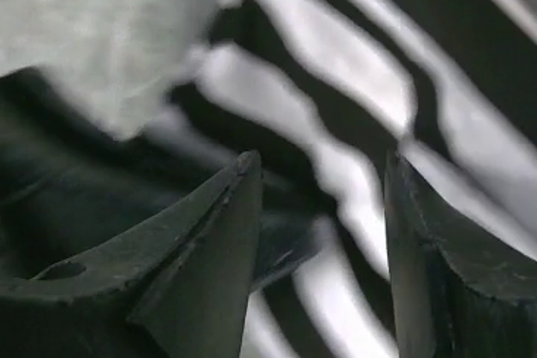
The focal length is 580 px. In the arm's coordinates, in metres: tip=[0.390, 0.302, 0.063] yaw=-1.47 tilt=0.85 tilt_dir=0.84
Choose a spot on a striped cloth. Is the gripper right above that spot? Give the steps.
Striped cloth: at (364, 38)
Going straight down, the gripper lands at: (401, 126)
Offset right in the picture ≈ -0.012 m
Offset up in the picture ≈ 0.026 m
Picture right, in the arm's axes = (cos(yaw), sin(yaw)) = (cos(-1.47), sin(-1.47)) = (0.101, -0.995)
Picture up, in the arm's axes = (-sin(yaw), cos(yaw)) = (0.995, 0.101)
Move = offset right × picture right + offset up × picture up = -0.012 × (0.101, -0.995) + 0.026 × (0.995, 0.101) = (0.025, 0.015) m
New position = tip + move = (0.390, 0.302) + (0.025, 0.015) = (0.415, 0.317) m
Distance to move = √(0.025² + 0.015²) = 0.029 m
Lined up (within 0.02 m)? 0.029 ≥ 0.02, so no
